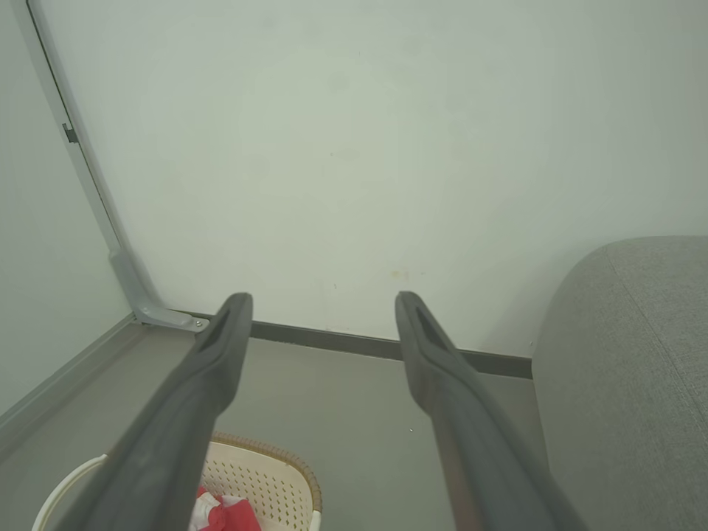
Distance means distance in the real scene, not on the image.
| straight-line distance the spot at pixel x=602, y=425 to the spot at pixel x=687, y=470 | 0.096 m |
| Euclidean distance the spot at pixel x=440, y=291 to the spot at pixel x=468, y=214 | 0.147 m |
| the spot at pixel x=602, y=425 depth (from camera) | 0.313 m |
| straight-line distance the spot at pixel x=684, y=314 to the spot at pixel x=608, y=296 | 0.082 m |
